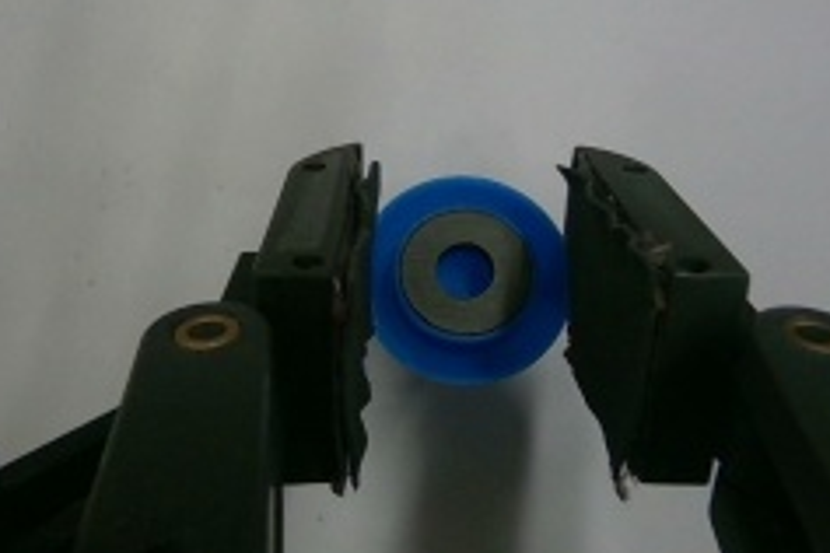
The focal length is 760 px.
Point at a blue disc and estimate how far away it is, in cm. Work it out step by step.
Location: (460, 358)
Edge pixels: (469, 180), (469, 383)
Size in pixels = 383 - 180 = 203 px
True size ≈ 2.4 cm
Distance from the camera = focal length × true size / size in pixels = 760 × 2.4 / 203 = 9.0 cm
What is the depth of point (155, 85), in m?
0.147
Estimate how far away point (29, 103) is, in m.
0.145
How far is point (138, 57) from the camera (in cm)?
15.0
